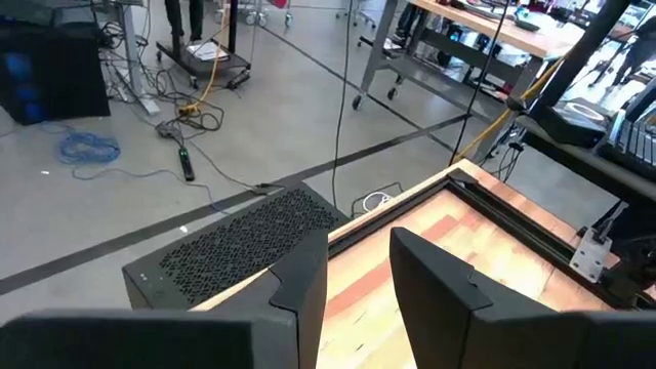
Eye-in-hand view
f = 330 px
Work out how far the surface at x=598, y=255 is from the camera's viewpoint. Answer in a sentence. The camera is 0.70 metres from the surface at x=598, y=255.
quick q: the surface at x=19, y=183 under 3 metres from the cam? Yes.
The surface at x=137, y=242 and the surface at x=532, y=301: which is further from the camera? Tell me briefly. Farther: the surface at x=137, y=242
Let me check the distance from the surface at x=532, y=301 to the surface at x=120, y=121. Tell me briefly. Roughly 2.52 metres.
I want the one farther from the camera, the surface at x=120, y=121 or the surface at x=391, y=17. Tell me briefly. Probably the surface at x=391, y=17.
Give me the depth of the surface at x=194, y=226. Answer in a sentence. I'd say 1.63 metres.
